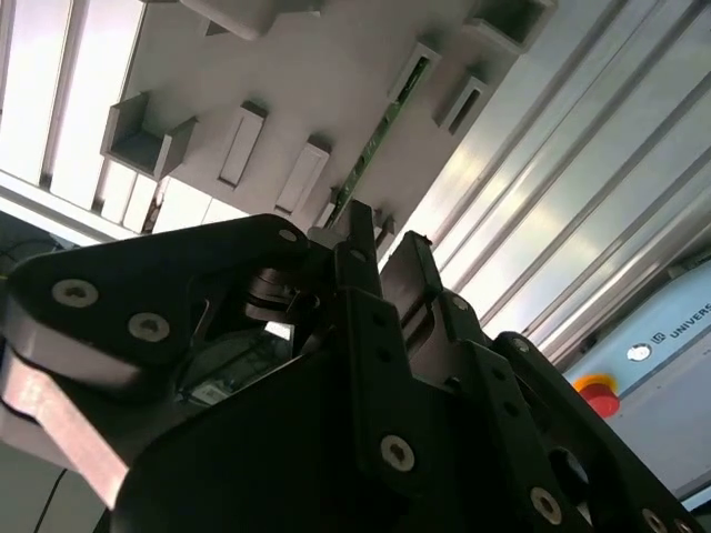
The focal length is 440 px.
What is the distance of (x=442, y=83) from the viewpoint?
10.69 inches

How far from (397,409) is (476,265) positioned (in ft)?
0.953

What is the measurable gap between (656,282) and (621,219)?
65 mm

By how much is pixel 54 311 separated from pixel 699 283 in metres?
0.378

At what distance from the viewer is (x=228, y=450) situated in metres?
0.062

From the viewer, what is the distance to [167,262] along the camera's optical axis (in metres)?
0.087

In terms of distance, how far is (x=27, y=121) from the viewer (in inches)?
11.96

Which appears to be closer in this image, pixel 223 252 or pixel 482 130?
pixel 223 252

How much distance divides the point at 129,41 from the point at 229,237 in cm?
24.3

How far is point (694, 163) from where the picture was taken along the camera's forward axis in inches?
11.69

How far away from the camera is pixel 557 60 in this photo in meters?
0.268

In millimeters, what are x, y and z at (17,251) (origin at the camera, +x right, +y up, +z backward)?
(-1013, 35, -1309)

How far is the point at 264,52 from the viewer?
26.7 centimetres

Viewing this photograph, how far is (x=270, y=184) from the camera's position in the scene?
31.1 cm

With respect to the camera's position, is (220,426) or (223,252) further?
(223,252)

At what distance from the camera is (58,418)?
0.069 m

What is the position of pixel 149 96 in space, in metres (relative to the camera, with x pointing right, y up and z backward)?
(-0.133, 0.109, -0.285)

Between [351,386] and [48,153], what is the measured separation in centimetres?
34.4

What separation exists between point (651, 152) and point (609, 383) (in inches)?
7.30

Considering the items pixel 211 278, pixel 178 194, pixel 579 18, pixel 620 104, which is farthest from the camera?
pixel 178 194

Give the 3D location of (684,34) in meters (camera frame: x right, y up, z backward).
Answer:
(0.196, 0.135, -0.258)

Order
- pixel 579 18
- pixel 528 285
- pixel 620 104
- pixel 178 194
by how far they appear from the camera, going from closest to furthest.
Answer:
pixel 579 18, pixel 620 104, pixel 178 194, pixel 528 285

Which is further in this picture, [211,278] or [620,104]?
[620,104]
